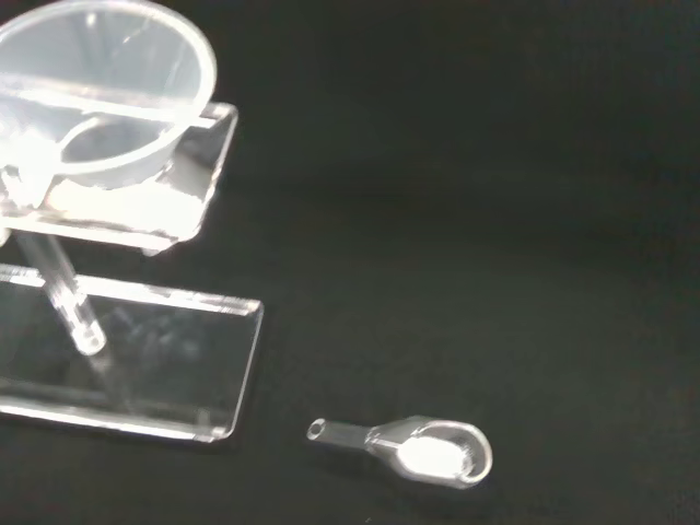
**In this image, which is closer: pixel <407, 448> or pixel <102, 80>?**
pixel <102, 80>

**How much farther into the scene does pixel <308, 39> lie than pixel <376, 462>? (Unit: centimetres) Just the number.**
24

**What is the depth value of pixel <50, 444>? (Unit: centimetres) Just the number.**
39

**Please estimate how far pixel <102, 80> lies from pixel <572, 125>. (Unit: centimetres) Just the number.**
42

